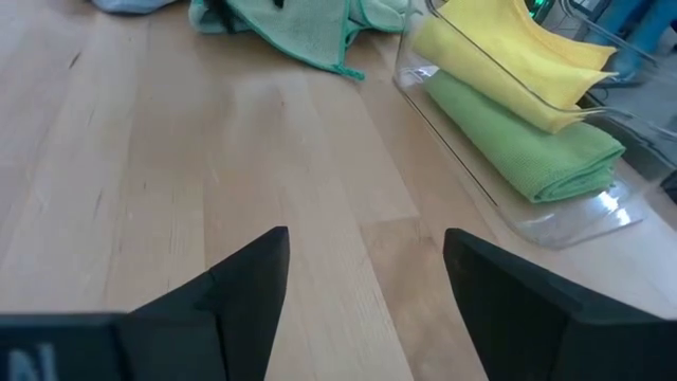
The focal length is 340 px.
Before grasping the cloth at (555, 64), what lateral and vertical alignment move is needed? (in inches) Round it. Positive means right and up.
7, 2
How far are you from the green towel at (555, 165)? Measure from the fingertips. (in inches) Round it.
9
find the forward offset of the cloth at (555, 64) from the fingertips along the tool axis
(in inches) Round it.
9
